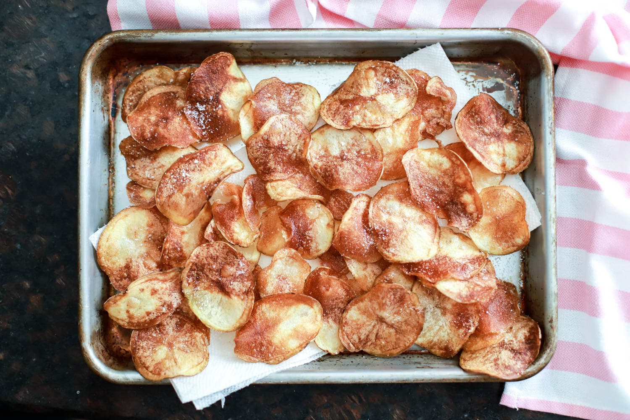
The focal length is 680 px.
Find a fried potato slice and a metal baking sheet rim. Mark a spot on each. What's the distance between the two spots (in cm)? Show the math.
Fried potato slice: at (370, 98), depth ~ 46.6 cm
Metal baking sheet rim: at (331, 36), depth ~ 47.7 cm
Offset in the image plane ~ 5.2 cm
Depth offset = 47.7 - 46.6 = 1.1 cm
Total distance = sqrt(offset in the image plane**2 + depth offset**2) = sqrt(5.2**2 + 1.1**2) = 5.3 cm
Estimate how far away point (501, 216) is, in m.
0.47
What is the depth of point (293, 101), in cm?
47.5
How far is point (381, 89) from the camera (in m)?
0.47
